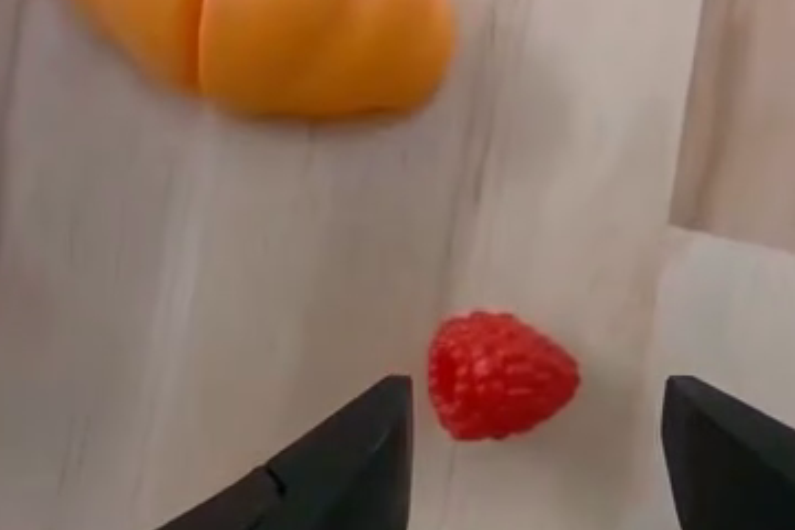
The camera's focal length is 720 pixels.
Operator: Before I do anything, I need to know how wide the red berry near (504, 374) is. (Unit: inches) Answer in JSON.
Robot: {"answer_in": 1.1}
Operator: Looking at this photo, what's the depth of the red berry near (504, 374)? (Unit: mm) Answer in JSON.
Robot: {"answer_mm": 120}
